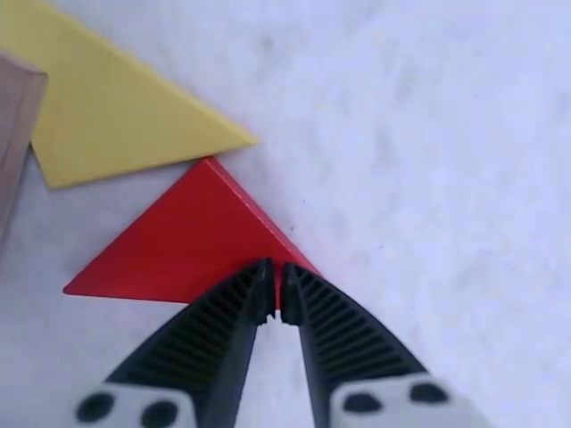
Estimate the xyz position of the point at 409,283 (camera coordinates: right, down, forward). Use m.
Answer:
(0.040, 0.024, 0.138)

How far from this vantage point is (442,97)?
4.80 inches

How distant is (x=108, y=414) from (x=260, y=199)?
76 millimetres

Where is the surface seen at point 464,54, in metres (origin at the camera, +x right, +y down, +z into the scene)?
(0.050, -0.047, 0.119)

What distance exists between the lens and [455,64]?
119 mm

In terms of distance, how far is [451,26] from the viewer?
0.117 m

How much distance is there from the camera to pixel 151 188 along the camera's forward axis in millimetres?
133

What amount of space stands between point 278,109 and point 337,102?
0.060ft

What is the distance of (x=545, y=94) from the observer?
0.395 feet

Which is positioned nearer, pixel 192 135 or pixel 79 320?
pixel 192 135

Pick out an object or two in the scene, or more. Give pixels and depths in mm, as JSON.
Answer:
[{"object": "red triangle", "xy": [188, 245], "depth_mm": 128}]

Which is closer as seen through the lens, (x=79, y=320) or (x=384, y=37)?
(x=384, y=37)

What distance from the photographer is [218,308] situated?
0.107 m

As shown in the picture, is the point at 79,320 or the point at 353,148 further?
the point at 79,320

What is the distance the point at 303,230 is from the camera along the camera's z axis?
0.135 metres

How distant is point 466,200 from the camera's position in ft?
0.426

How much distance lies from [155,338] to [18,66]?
9.1cm

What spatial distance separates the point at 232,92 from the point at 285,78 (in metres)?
0.017
